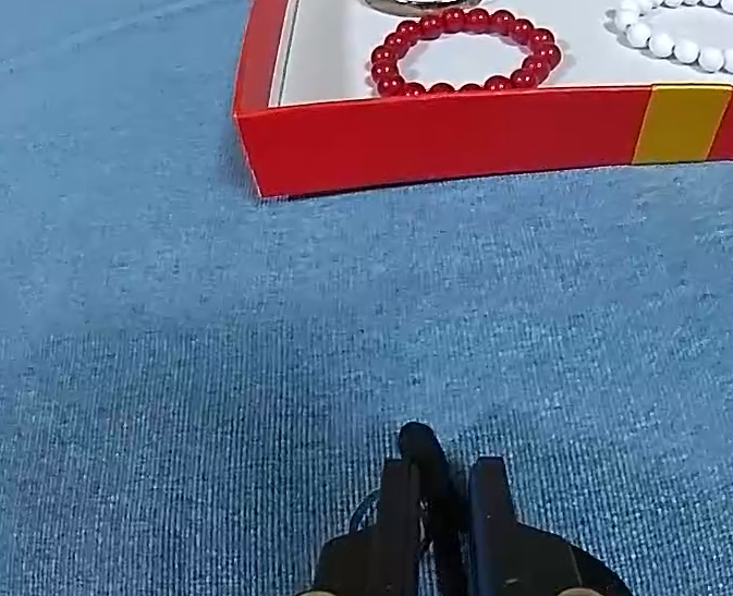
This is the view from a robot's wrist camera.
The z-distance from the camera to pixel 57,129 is 24.5 cm.
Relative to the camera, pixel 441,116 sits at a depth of 17.2 cm.
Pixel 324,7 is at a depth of 26.3 cm.
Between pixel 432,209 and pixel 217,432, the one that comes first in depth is pixel 217,432.
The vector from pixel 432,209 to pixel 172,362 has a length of 8.2 cm.
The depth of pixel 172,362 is 16.7 cm.
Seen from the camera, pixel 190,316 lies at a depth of 17.5 cm.
